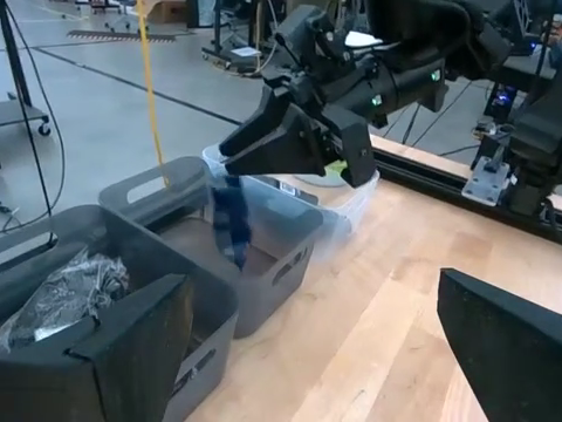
Estimate the true distance between the point at column 138, row 186 and the point at column 239, row 18.
A: 287.1 centimeters
B: 523.6 centimeters
C: 955.1 centimeters
Answer: B
Please report the distance between the lens and the point at column 123, row 79.
A: 395.7 centimeters
B: 246.0 centimeters
Answer: A
Length of the straight line joining the point at column 117, row 107 and the point at column 123, row 79?
A: 86.1 centimeters
B: 148.2 centimeters
Answer: A
The point at column 55, row 303 or the point at column 117, row 107, which one's closer?
A: the point at column 55, row 303
B: the point at column 117, row 107
Answer: A
How long would a straight line from the point at column 249, row 197 to the point at column 347, row 36 be?
A: 21.1 centimeters
B: 39.0 centimeters
C: 11.4 centimeters
D: 6.2 centimeters
Answer: A
Where along the depth axis is the point at column 347, row 36, counting from the camera?
A: 19.6 centimeters
B: 30.4 centimeters
Answer: B
From where the camera sits, does the point at column 239, row 18 lie nearer than the point at column 138, row 186?
A: No
B: Yes
Answer: A
Need depth of the point at column 249, row 197 from the camera.
A: 28.4 centimeters
B: 45.0 centimeters
Answer: B
